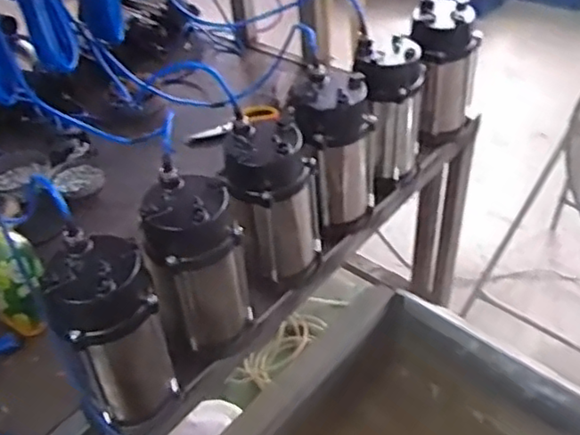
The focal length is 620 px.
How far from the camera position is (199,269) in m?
0.79

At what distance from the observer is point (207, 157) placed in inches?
52.85

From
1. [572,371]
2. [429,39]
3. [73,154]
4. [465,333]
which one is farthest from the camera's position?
[572,371]

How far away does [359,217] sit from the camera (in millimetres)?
1061

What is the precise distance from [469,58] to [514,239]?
1.02m

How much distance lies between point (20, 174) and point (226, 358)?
0.62 metres

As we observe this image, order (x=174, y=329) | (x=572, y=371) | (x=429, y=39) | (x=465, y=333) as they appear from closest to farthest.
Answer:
1. (x=174, y=329)
2. (x=465, y=333)
3. (x=429, y=39)
4. (x=572, y=371)

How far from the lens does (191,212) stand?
75.4 centimetres

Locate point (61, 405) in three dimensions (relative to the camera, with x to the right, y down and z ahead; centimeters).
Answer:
(-35.7, 29.4, 96.8)

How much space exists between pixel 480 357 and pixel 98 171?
2.574ft

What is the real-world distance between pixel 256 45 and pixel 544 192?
1.10 meters

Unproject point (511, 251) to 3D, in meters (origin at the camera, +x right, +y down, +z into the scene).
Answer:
(0.722, 0.112, 2.013)

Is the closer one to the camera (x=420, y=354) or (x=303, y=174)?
(x=303, y=174)

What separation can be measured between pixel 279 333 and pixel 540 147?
1346 millimetres

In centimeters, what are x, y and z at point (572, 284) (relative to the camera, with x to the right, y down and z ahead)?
(84.7, 20.2, 185.3)

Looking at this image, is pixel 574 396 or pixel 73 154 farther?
pixel 73 154

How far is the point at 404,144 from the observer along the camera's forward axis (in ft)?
3.56

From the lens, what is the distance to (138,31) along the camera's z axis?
153.6 centimetres

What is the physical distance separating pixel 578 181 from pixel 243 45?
90.6cm

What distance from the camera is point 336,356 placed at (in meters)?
0.90

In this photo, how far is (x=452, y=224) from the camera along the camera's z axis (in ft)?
4.86

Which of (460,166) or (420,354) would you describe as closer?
(420,354)

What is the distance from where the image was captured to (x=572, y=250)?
192.0cm
